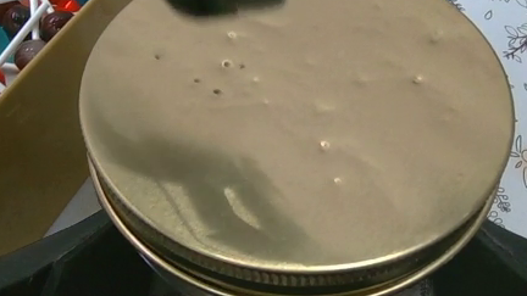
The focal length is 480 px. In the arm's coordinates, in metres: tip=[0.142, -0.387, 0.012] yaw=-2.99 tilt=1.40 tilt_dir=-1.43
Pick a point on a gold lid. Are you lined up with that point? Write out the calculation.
Gold lid: pixel (310, 144)
Going straight down, the gripper lands at: (292, 199)
Error right in the picture ≈ 0.002 m
Error up in the picture ≈ -0.018 m, after correcting for the viewing angle (in raw pixels, the point is above the landing spot)
Picture right, in the arm's axes = (cos(yaw), sin(yaw)) = (cos(-2.99), sin(-2.99)) = (-0.989, -0.151)
Picture up, in the arm's axes = (-sin(yaw), cos(yaw)) = (0.151, -0.989)
Move = error right × picture right + error up × picture up = 0.002 × (-0.989, -0.151) + (-0.018) × (0.151, -0.989) = (-0.005, 0.017) m
Target = tip + move = (0.142, -0.387) + (-0.005, 0.017) = (0.137, -0.370) m
Distance to move = √((-0.005)² + 0.017²) = 0.018 m
Lined up (within 0.02 m)? 0.018 < 0.02, so yes
